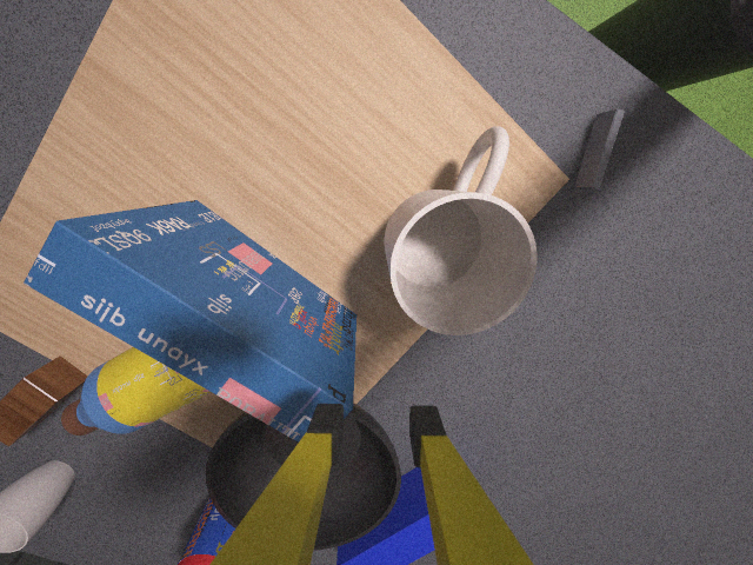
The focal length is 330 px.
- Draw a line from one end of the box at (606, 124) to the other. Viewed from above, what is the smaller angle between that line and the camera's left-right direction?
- About 82°.
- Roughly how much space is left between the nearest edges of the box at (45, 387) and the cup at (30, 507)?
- About 45 millimeters.
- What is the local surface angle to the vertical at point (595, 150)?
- About 0°.
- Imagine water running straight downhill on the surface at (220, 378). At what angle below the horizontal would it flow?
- About 0°.
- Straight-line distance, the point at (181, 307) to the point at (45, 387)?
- About 230 millimeters.
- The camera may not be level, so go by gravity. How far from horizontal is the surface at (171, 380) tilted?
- About 1°.
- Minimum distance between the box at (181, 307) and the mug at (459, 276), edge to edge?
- About 50 millimeters.
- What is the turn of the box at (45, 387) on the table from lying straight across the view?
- About 40°.
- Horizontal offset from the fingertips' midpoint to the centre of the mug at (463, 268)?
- About 67 millimeters.
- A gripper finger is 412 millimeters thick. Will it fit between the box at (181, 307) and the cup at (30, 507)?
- No.
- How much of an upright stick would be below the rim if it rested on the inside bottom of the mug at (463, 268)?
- About 81 millimeters.
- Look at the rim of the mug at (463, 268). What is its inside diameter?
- About 81 millimeters.
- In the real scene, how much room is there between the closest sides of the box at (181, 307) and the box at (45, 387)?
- About 163 millimeters.
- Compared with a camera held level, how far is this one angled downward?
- About 72°.
